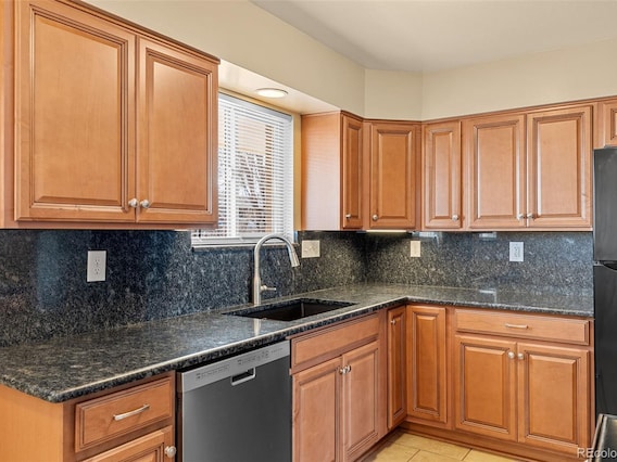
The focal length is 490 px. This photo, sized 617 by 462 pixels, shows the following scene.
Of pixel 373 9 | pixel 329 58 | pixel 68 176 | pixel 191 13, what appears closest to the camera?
pixel 68 176

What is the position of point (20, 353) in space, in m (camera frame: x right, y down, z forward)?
(-0.91, 0.39, 1.53)

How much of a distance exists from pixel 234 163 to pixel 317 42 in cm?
81

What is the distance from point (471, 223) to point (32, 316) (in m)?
2.42

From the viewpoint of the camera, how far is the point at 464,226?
3.06 m

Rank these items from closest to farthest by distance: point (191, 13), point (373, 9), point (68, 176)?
point (68, 176), point (191, 13), point (373, 9)

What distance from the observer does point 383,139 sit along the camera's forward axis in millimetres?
3150

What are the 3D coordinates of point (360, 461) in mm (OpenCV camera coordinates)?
(271, 1215, 2574)

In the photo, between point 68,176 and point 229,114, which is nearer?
point 68,176

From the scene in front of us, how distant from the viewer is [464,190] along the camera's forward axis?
306cm

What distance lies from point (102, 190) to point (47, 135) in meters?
0.24

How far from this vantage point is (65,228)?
1.49 meters

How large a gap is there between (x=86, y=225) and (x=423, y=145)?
2.27 m

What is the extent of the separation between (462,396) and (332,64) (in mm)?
2029

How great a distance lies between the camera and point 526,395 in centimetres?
258

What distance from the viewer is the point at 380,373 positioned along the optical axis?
270 cm

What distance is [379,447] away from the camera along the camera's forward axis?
9.12ft

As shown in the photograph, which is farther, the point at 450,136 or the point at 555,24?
the point at 450,136

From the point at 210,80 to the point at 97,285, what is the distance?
3.06 ft

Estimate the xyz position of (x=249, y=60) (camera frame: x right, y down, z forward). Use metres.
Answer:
(-0.27, -0.77, 2.19)

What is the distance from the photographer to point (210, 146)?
196 centimetres

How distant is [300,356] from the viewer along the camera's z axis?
2.04 meters
